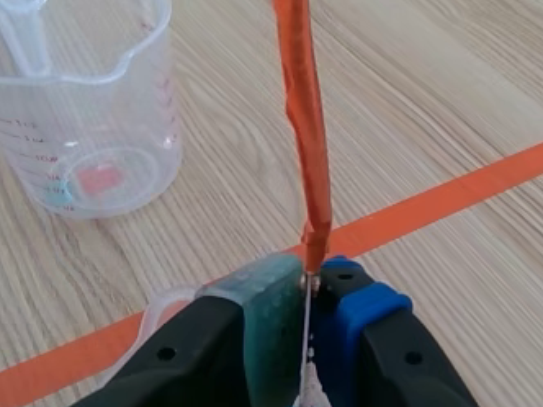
1. Estimate how far the surface at (385,203) lies from the surface at (264,74) in the physical scene.
Approx. 13.2 centimeters
2. What's the distance to the surface at (430,391) from the camera position?
Approx. 7.7 centimeters
3. Give the depth of the surface at (23,211) relative to the camera.
Approx. 33.4 centimeters
4. How much farther off is the surface at (385,203) than the surface at (525,324)?
Approx. 6.0 centimeters
5. Looking at this photo, what's the depth of the surface at (440,144)?
Approx. 34.7 centimeters
6. Where along the depth axis is the surface at (264,74), counting from the camera?
Approx. 40.6 centimeters
